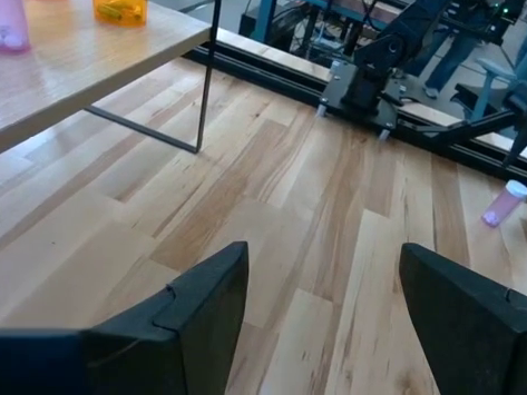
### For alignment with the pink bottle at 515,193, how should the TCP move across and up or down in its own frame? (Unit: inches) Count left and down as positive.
(-10.0, 3.5)

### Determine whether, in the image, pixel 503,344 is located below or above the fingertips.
below

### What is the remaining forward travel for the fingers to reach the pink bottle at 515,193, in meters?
0.321

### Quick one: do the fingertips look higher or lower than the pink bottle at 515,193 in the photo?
lower

